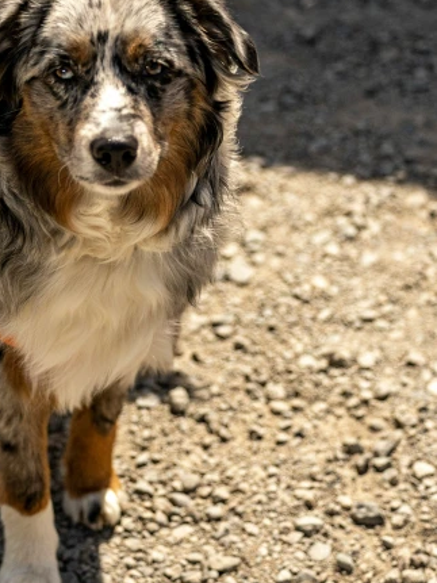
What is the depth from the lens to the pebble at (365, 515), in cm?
355.7
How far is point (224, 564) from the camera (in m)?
3.467
